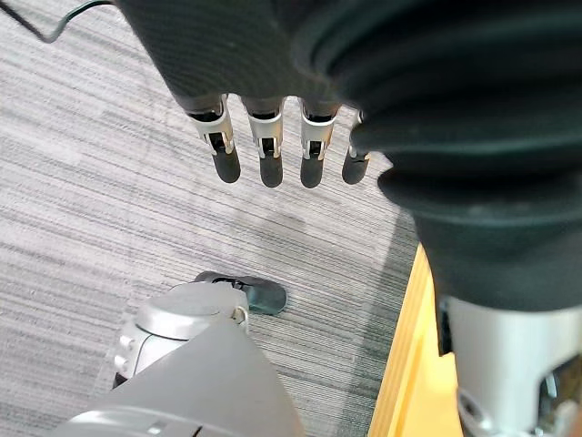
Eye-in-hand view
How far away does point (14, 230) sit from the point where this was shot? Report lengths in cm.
48.7 centimeters

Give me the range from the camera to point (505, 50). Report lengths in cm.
4.0 centimeters

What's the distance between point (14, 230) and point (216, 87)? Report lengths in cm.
62.4 centimeters

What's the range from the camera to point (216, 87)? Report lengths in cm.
9.4 centimeters

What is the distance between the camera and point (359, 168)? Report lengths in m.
0.159 meters

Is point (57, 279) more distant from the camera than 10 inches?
yes

